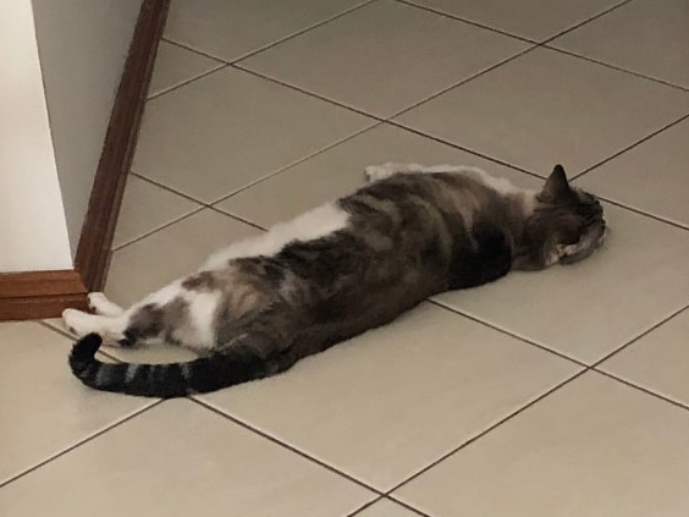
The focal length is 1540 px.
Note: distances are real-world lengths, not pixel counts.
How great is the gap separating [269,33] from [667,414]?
1385 millimetres

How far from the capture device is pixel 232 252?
7.26 ft

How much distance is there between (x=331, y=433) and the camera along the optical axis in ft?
6.58

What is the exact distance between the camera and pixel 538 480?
1.89 m

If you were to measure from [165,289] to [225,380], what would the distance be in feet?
0.56

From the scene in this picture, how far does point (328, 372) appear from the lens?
211 cm

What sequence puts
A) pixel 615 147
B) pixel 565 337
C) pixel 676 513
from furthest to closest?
pixel 615 147
pixel 565 337
pixel 676 513

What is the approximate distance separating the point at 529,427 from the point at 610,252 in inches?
17.3

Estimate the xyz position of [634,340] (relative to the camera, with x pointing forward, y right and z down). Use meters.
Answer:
(2.13, 0.40, 0.11)

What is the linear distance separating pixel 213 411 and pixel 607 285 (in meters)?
0.62

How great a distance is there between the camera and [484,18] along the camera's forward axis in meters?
3.05

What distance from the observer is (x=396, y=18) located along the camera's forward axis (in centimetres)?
308

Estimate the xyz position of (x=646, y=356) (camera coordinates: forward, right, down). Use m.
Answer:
(2.10, 0.41, 0.13)

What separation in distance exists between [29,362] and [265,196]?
53 centimetres

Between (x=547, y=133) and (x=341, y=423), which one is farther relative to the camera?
(x=547, y=133)

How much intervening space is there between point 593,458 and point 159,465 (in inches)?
21.6

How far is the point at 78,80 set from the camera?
7.86 ft

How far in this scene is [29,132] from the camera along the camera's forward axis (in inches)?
85.3

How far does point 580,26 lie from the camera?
2992 millimetres

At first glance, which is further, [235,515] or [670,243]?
[670,243]

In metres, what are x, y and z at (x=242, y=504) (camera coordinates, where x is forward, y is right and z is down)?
(1.90, -0.13, 0.30)

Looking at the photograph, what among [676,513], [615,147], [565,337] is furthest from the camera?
[615,147]

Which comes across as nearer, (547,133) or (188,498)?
(188,498)
